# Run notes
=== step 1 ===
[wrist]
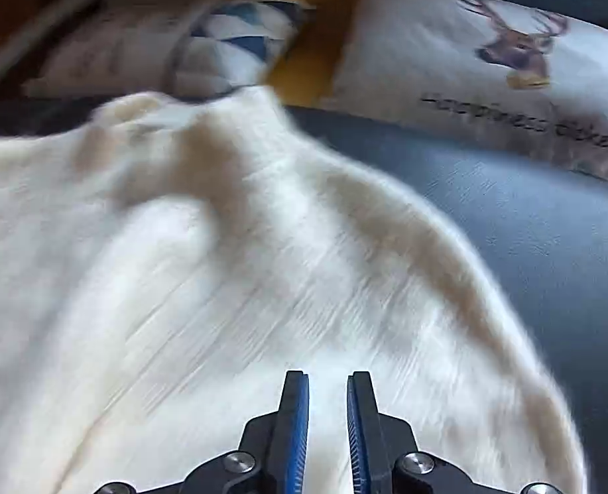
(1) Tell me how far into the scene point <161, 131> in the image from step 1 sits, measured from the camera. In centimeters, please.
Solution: Roughly 20.7 cm from the viewpoint.
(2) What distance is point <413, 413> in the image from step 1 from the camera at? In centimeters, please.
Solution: Its depth is about 13.1 cm.
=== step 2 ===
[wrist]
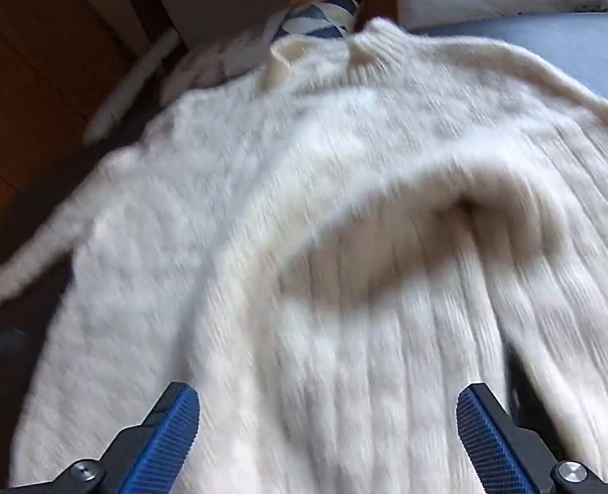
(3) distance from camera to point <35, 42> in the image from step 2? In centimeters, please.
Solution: The depth is 108.5 cm.
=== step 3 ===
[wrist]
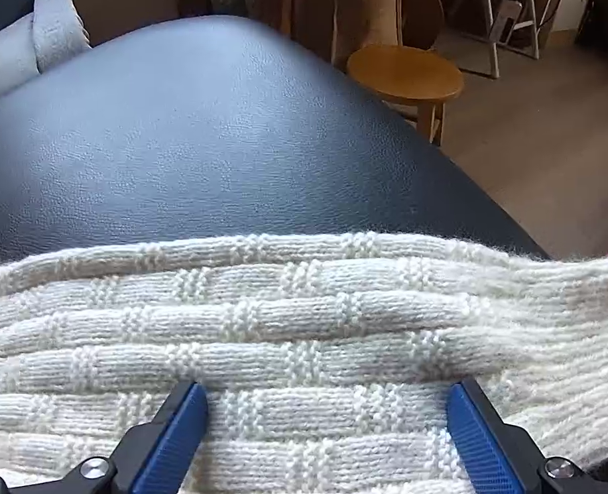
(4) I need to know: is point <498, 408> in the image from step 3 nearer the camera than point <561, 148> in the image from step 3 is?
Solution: Yep.
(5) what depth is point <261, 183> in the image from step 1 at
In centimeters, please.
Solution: Roughly 18.4 cm from the viewpoint.
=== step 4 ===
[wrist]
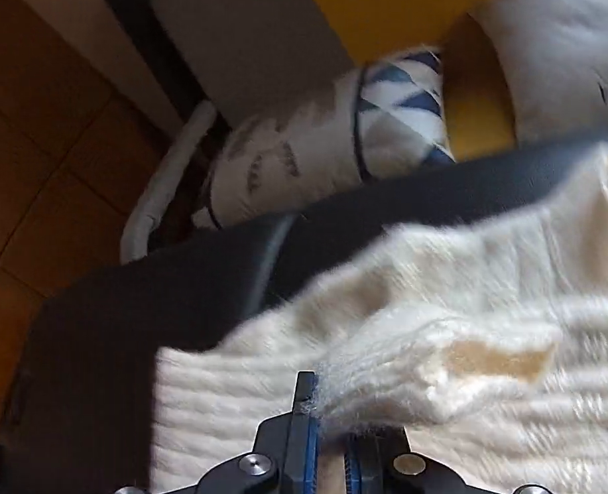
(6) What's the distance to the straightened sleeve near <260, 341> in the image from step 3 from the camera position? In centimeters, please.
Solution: I'd estimate 12.6 cm.
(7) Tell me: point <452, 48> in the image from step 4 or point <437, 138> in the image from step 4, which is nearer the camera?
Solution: I'd say point <437, 138> in the image from step 4.
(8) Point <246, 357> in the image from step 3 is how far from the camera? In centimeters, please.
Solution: Approximately 12.3 cm.
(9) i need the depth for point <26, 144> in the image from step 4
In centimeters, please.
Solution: Roughly 97.4 cm.
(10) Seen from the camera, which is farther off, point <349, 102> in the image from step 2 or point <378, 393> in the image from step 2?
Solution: The more distant is point <349, 102> in the image from step 2.
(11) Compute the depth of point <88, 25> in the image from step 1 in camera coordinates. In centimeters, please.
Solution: Close to 65.3 cm.
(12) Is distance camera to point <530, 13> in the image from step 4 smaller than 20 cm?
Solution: Nope.
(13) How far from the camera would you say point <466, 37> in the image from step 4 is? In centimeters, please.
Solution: I'd estimate 60.3 cm.
